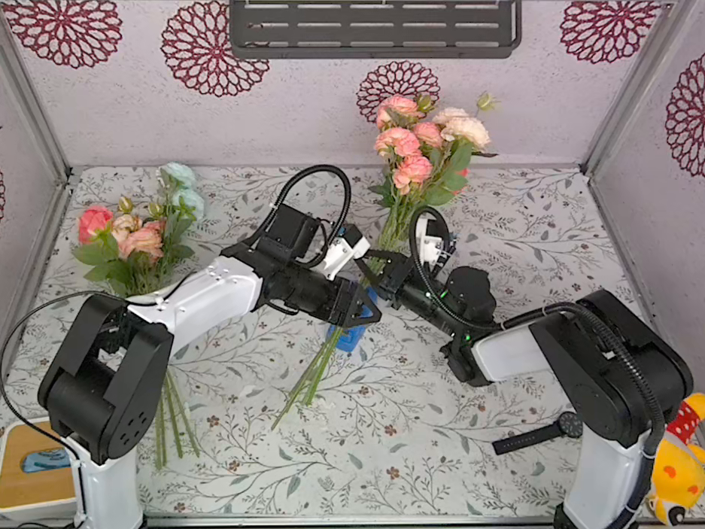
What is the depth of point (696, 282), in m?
0.971
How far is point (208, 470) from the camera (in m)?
0.840
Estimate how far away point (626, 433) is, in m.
0.505
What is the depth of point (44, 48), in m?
1.049
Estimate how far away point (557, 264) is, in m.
1.084
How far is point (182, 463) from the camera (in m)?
0.845
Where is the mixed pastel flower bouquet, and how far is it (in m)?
(133, 249), 1.009 m
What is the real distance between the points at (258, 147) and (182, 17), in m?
0.336
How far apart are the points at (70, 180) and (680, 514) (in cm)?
125.0
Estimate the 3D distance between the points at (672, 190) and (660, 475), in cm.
51.3
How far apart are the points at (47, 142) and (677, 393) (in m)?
1.163
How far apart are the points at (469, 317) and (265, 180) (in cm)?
60.6
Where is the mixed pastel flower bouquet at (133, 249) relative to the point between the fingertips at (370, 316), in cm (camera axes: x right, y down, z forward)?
-41.0, -9.6, 14.4
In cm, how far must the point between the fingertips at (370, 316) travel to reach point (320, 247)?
14.3
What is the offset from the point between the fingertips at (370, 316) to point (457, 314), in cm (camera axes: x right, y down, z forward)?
10.3, -2.1, -11.4
